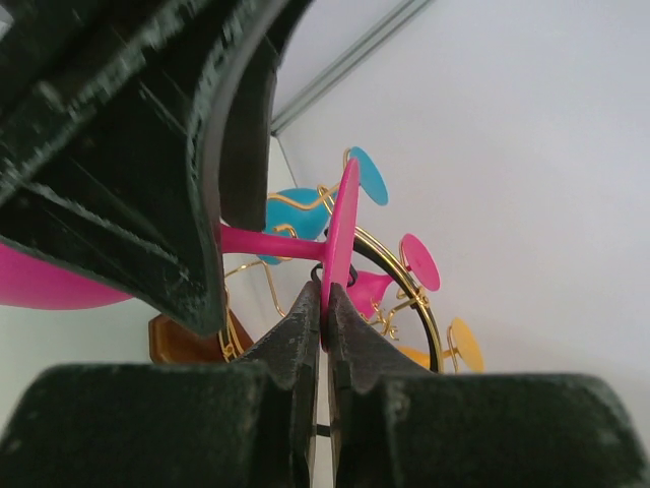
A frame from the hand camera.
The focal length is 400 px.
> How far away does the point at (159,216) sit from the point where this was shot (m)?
It's roughly 0.111 m from the lens.
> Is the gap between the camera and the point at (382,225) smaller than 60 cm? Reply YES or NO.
NO
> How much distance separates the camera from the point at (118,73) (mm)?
81 mm from the camera.
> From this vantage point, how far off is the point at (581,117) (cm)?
Looks like 62.5 cm.
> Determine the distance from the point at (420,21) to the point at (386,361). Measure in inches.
Roughly 34.4 in in a straight line.
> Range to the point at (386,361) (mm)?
The point at (386,361) sits about 78 mm away.
